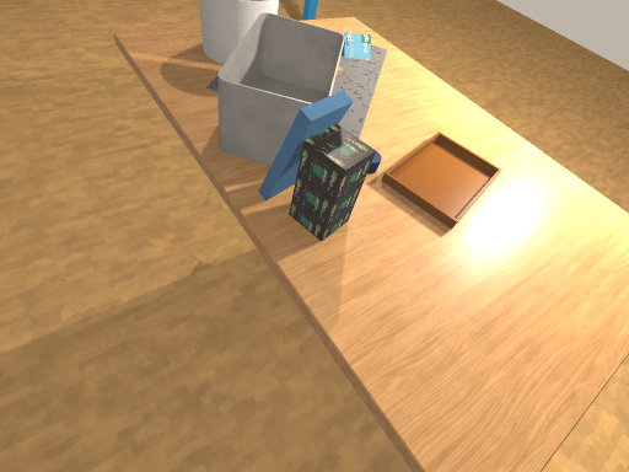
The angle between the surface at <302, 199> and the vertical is 0°.
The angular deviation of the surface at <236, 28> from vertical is 2°.
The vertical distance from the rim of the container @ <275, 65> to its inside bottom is 13.6cm.
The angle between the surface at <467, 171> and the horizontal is 0°.
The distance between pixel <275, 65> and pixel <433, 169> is 43.2cm.
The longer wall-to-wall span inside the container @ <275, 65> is 30.0cm.
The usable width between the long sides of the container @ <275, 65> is 17.5cm.
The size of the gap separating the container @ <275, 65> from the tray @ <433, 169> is 13.4cm.
